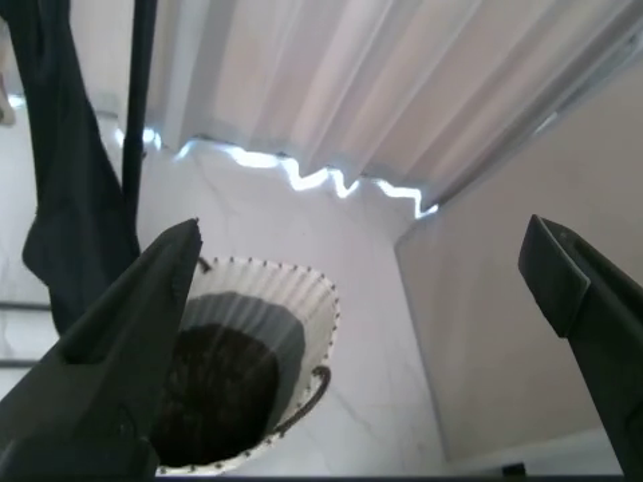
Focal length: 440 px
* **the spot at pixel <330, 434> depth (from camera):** 120 cm
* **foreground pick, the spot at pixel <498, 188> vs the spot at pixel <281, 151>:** the spot at pixel <498, 188>
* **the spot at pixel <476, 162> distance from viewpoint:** 163 cm
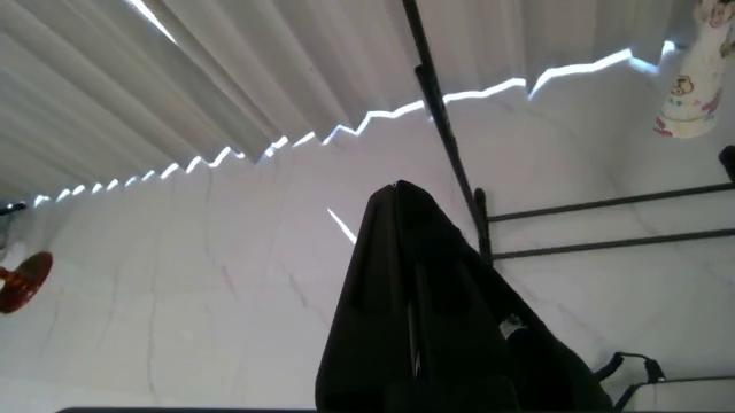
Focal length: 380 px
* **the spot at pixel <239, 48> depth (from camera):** 152 cm
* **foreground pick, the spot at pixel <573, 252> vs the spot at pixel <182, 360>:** the spot at pixel <573, 252>
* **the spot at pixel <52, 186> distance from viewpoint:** 254 cm
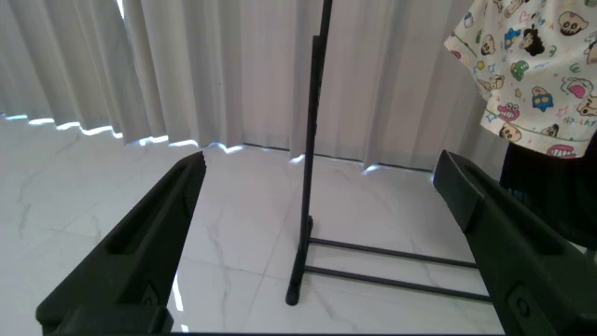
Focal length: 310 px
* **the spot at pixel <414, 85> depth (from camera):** 149 cm
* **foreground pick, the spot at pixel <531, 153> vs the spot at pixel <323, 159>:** the spot at pixel <531, 153>
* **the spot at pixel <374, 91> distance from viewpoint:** 152 cm
